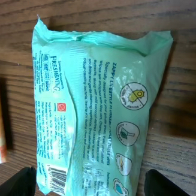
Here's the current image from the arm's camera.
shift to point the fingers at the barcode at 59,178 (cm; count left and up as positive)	[+2.3, -3.2]
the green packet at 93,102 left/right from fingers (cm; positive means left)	-0.1
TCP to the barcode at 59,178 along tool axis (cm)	3.2
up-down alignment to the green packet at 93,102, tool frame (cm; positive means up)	+3.1
